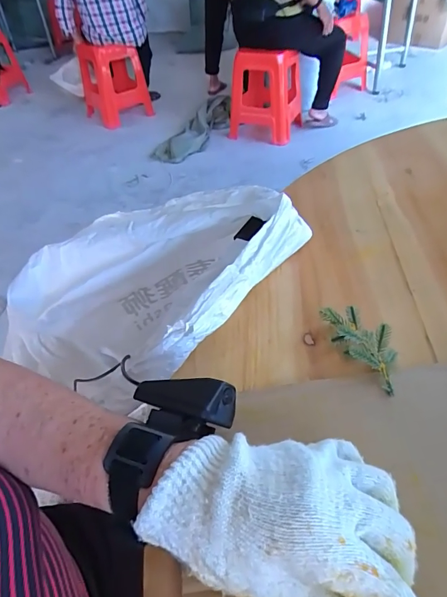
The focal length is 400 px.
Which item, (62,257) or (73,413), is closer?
(73,413)

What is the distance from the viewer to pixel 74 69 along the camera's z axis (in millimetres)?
2399

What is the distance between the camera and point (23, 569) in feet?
0.73

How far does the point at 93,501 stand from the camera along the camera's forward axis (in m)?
0.23

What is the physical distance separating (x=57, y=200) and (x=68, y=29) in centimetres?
112.5

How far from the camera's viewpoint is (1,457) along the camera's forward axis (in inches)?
10.25

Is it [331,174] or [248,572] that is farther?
[331,174]

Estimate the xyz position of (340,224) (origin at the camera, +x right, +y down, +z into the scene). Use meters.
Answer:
(0.137, -0.087, 0.473)

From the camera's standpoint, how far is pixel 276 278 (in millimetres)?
423

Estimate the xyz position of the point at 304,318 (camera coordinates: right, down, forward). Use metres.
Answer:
(0.076, 0.019, 0.381)

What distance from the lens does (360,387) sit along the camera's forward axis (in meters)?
0.31

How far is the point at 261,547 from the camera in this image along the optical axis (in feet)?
0.61

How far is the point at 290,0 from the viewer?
200.3cm

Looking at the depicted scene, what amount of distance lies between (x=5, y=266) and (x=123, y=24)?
5.087ft

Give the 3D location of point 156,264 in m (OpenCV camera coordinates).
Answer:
(-0.093, -0.048, 0.564)

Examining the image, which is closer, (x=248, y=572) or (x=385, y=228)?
(x=248, y=572)

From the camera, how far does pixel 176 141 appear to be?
2257 millimetres

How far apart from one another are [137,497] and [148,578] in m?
0.06

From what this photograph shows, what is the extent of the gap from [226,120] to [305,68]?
20.61 inches

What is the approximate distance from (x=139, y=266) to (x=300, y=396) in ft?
1.02

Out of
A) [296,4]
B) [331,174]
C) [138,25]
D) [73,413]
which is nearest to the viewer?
[73,413]

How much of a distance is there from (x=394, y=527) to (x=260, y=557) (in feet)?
0.23

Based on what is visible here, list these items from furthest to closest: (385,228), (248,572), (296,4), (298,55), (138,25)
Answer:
(138,25)
(298,55)
(296,4)
(385,228)
(248,572)
